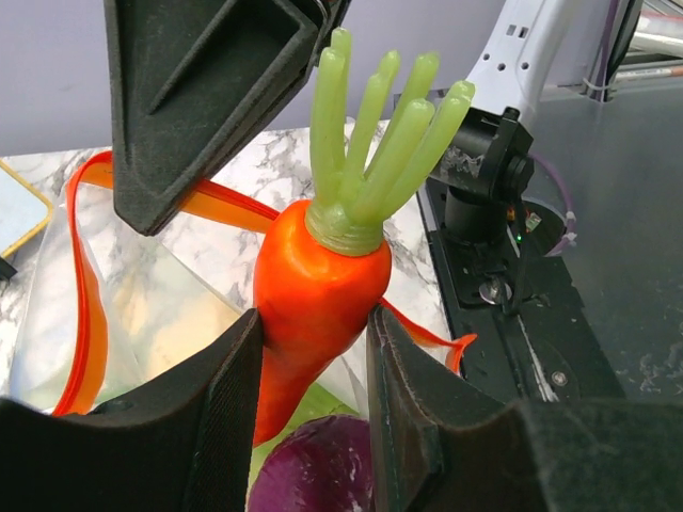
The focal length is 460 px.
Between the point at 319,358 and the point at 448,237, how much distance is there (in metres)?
0.372

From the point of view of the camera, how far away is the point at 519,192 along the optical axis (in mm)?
411

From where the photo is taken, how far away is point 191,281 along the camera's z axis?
492 millimetres

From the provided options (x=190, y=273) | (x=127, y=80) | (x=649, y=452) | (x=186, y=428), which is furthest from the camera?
(x=190, y=273)

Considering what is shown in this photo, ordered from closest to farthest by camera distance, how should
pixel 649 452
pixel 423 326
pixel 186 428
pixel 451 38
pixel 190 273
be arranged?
pixel 649 452 < pixel 186 428 < pixel 423 326 < pixel 190 273 < pixel 451 38

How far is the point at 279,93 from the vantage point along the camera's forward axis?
14.7 cm

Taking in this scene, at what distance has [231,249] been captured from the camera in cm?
52.1

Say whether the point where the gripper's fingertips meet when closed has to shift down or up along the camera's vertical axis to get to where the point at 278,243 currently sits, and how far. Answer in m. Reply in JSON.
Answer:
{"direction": "up", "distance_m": 0.024}

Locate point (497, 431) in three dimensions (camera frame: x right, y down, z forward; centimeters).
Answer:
(1.4, 1.5, 4.0)

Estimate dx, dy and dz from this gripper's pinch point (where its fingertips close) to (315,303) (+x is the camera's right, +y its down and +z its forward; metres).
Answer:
(0.001, -0.008, -0.024)

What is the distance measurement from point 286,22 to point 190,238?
1.431ft

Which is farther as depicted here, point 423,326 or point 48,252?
point 48,252

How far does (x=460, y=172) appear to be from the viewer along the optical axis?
1.324ft

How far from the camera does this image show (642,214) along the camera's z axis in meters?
0.510

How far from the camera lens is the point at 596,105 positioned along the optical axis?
66.8cm

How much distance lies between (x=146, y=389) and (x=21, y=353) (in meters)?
0.458

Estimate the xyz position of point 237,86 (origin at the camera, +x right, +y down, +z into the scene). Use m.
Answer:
(-0.032, -0.051, 0.141)

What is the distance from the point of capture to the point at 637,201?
52.7 centimetres

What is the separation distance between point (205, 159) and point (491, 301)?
35.6cm

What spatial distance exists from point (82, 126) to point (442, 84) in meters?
0.563

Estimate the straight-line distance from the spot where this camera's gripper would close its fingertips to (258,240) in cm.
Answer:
38.9

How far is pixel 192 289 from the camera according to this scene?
0.484m

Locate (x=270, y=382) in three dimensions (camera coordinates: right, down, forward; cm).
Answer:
(-2.5, 4.4, 16.0)

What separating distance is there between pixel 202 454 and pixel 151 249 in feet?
1.635

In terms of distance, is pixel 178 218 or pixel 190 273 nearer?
pixel 190 273

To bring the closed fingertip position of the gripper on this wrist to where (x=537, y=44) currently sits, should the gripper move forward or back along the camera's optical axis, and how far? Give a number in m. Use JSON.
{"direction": "forward", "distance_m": 0.223}

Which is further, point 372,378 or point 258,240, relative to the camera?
point 258,240
